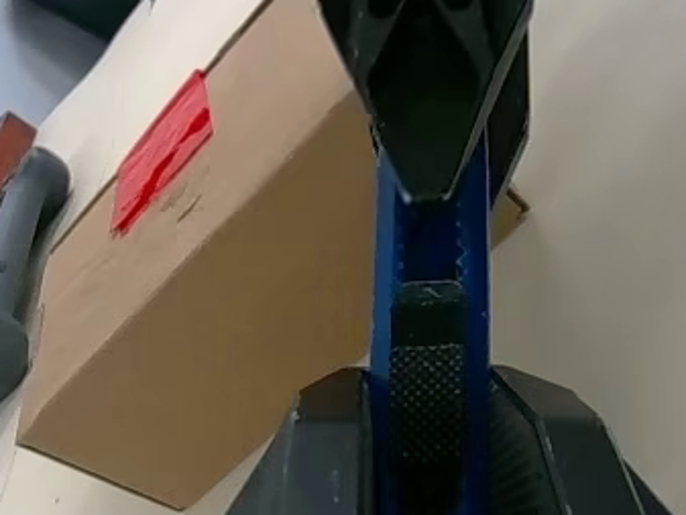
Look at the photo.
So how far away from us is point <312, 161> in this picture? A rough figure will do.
Approximately 8 in.
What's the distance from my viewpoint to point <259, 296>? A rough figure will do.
Approximately 9 in.
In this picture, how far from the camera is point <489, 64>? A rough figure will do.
Approximately 4 in.
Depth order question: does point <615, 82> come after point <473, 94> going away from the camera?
Yes.
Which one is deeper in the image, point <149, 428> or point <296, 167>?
Point <149, 428>.
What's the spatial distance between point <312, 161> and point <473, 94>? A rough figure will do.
Approximately 4 in.
